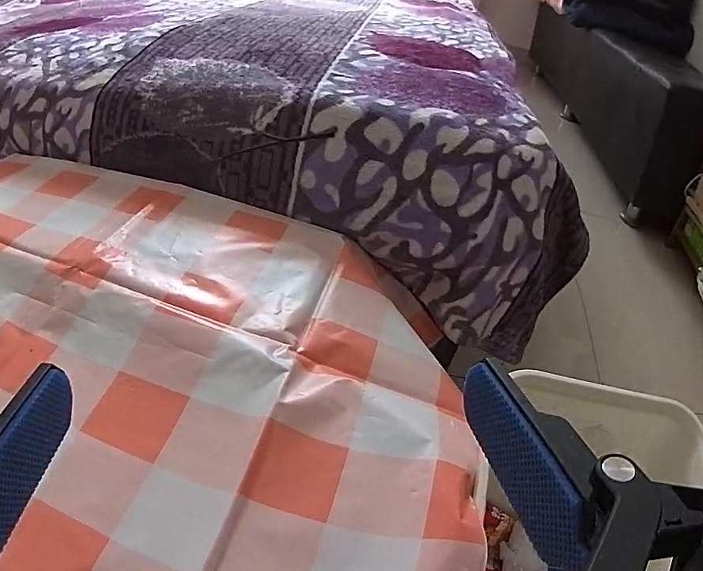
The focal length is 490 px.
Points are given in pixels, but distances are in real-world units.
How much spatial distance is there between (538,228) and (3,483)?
504 millimetres

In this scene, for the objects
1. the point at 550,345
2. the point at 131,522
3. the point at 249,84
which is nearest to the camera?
the point at 131,522

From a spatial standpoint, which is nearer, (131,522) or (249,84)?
(131,522)

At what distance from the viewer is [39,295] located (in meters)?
0.336

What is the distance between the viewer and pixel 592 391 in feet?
1.175

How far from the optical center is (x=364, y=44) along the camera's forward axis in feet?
2.244

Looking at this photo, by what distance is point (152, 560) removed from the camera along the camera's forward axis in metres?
0.220

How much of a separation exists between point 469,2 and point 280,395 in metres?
1.548

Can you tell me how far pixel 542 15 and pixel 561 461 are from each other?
2383 millimetres

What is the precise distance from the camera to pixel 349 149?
19.00 inches

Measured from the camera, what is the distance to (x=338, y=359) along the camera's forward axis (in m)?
0.359

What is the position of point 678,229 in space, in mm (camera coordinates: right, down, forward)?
(823, -110, 1014)

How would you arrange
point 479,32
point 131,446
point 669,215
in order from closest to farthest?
point 131,446 → point 479,32 → point 669,215

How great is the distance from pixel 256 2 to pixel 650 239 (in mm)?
1099

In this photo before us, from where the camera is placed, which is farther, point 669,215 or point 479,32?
point 669,215

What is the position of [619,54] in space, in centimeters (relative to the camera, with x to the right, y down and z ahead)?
(77.5, -60.0, 110.5)

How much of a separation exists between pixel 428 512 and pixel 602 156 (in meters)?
1.309

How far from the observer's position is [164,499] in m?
0.249

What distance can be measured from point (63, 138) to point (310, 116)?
31.4 centimetres

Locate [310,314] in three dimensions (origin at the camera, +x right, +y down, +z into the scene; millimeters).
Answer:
(-32, 23, 385)

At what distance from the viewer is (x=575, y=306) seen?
2.788 ft

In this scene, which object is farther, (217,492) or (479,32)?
(479,32)

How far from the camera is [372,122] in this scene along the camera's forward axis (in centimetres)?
48.2
